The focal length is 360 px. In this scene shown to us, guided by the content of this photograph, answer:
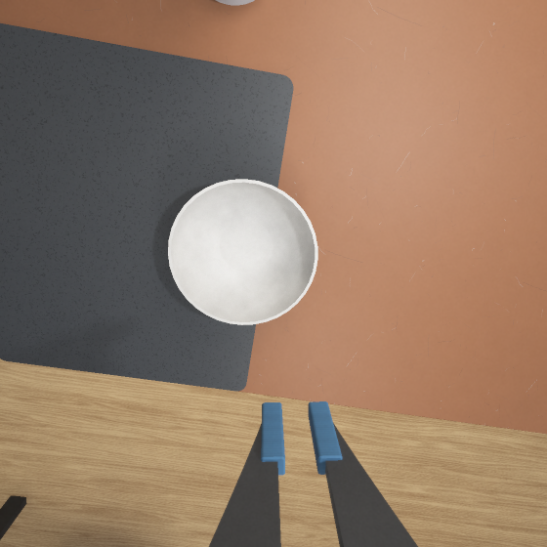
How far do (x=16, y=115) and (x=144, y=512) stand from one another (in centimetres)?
170.6

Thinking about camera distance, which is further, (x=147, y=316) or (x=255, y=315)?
(x=147, y=316)

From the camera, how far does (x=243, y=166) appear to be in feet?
1.259

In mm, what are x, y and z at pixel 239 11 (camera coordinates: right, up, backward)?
(-33, 254, -345)

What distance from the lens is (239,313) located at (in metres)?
0.392

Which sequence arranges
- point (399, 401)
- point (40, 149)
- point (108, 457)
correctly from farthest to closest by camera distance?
1. point (108, 457)
2. point (399, 401)
3. point (40, 149)

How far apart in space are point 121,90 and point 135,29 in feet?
0.188

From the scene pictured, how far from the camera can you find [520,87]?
1.205 ft

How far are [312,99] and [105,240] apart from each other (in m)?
0.275

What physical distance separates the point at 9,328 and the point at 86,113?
0.900 ft

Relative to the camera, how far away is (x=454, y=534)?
160.4 centimetres

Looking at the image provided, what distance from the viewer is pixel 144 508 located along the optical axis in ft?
5.041

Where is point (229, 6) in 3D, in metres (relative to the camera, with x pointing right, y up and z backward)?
(-0.043, 0.258, -0.344)

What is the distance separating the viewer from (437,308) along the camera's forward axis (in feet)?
1.432

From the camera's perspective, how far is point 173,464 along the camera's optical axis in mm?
1472

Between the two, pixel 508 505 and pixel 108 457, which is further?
pixel 508 505

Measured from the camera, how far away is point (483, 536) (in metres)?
1.610
